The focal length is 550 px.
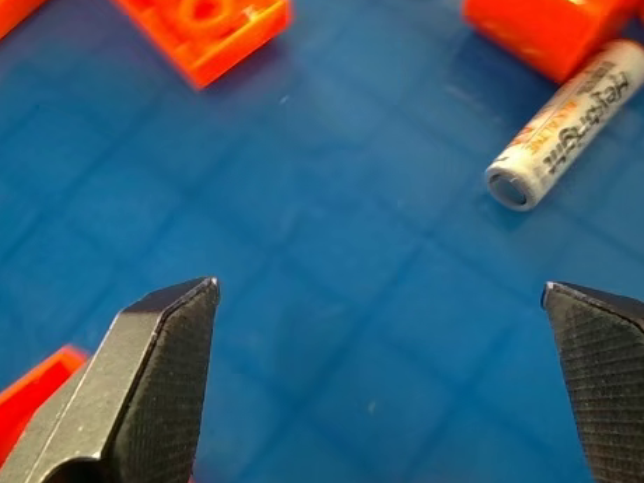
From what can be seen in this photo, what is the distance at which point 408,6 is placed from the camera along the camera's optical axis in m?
0.171

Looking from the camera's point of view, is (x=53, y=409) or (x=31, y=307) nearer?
(x=53, y=409)

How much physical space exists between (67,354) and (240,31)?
0.318ft

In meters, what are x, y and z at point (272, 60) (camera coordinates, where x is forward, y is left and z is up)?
(0.166, 0.015, 0.054)

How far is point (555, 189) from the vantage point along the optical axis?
0.150 m

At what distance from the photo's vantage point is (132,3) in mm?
159

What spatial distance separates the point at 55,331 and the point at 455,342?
0.336 ft

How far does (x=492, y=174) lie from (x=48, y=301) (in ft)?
0.397

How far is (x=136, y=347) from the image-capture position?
7.0 cm

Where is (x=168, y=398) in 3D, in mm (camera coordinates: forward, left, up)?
(72, 20, -21)

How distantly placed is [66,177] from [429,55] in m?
0.111

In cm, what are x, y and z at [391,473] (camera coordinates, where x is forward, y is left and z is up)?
(12.6, -1.6, -5.4)

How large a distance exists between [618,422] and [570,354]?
0.019m

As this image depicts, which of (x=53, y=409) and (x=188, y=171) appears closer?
(x=53, y=409)

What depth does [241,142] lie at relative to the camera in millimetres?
158

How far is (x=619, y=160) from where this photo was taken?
6.00 inches

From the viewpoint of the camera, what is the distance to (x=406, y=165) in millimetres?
154

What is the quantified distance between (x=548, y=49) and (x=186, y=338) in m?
0.122

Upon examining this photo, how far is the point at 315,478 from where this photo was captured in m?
0.126

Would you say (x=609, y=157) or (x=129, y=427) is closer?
(x=129, y=427)

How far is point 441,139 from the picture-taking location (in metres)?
0.156
